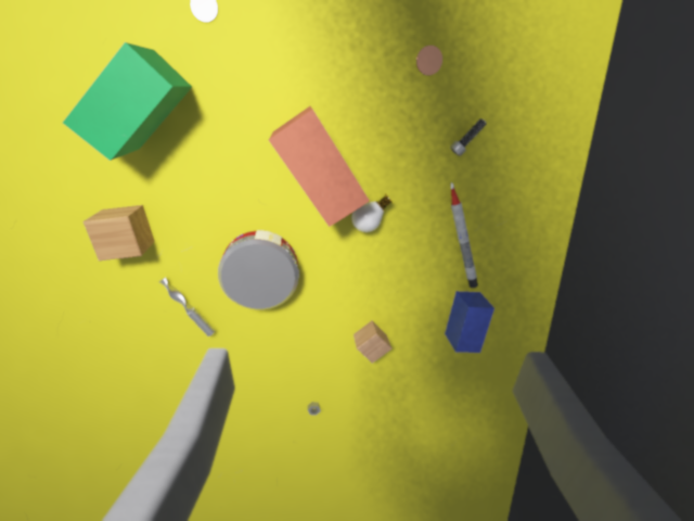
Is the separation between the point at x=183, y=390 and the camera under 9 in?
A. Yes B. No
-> B.
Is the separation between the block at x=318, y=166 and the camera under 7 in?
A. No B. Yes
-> A.
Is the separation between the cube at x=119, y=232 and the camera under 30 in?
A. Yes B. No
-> A.
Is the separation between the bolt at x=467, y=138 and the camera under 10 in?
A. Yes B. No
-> B.
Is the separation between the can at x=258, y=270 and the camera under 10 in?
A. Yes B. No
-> B.
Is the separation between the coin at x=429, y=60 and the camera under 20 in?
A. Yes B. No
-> A.
